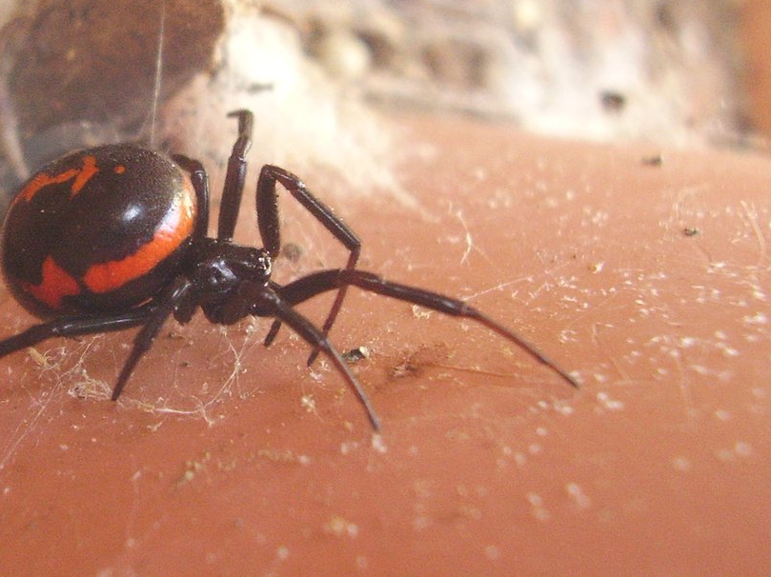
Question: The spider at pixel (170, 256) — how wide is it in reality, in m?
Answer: 0.014 m

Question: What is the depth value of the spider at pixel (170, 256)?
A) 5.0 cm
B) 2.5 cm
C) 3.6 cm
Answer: A)

